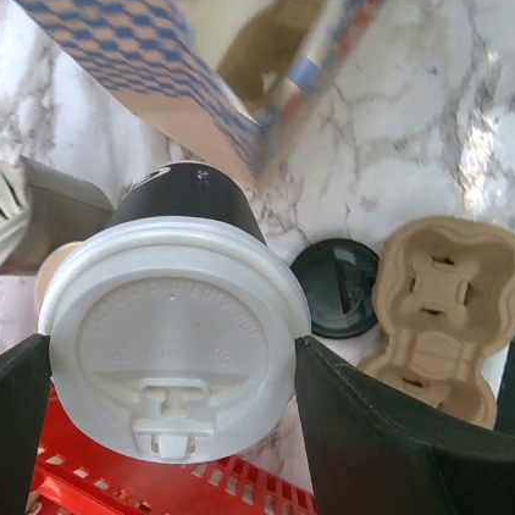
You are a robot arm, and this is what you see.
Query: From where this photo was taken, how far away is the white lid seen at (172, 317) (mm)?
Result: 140 mm
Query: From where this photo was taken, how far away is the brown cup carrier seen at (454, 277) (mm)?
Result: 405 mm
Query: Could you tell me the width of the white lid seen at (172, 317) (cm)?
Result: 7.2 cm
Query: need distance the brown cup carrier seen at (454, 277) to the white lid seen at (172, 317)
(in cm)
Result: 35.0 cm
